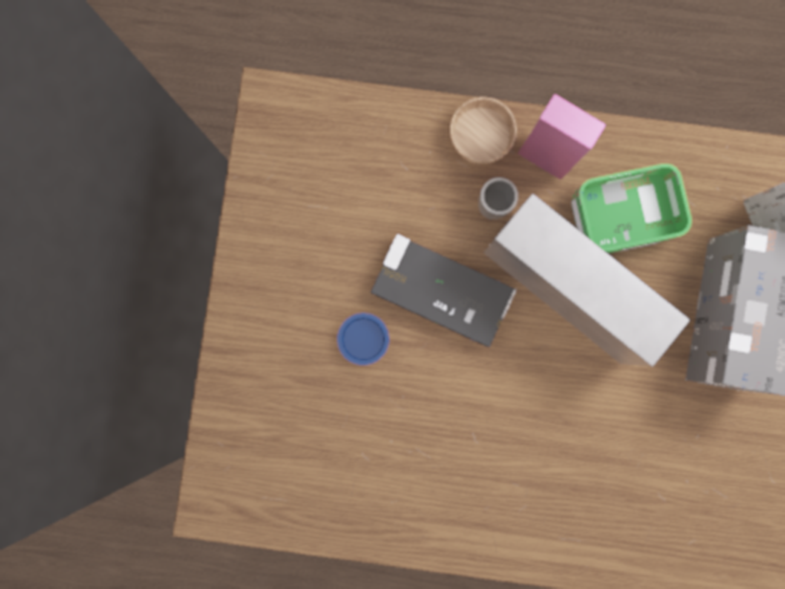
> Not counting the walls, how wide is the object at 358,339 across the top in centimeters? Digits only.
4.4
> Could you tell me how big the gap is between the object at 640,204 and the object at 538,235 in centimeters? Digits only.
1.5
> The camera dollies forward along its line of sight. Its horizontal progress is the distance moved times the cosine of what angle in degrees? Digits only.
86
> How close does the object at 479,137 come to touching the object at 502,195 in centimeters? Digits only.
2.3
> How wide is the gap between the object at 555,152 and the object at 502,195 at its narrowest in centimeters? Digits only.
4.2
